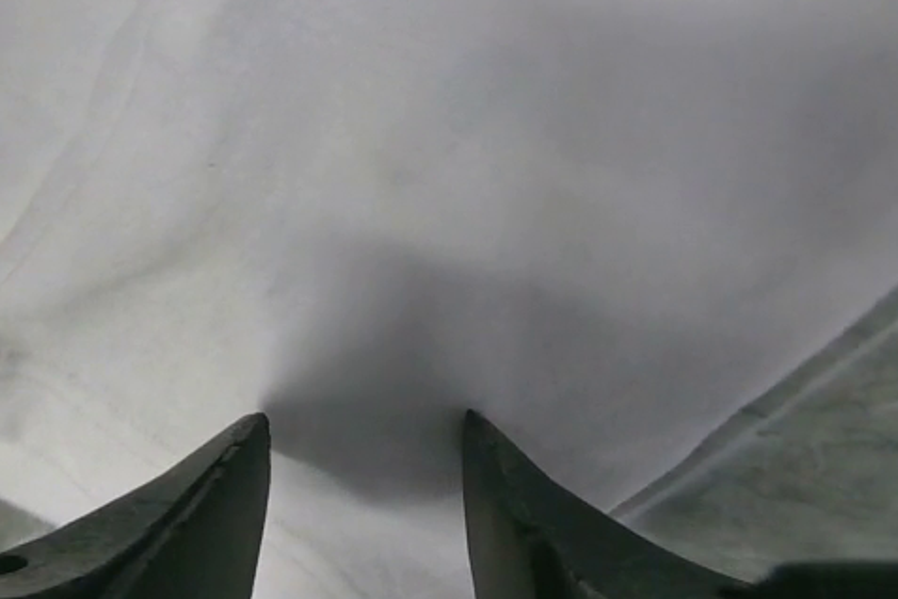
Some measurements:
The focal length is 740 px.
<question>Does the white cloth at <140, 170> sit on the left-hand side of the gripper in this picture?
(a) Yes (b) No</question>
<answer>(a) Yes</answer>
<question>How much more forward travel do the fingers need to be level with the white cloth at <140, 170>?
(a) 26 mm (b) 48 mm (c) 88 mm (d) 164 mm</question>
<answer>(a) 26 mm</answer>
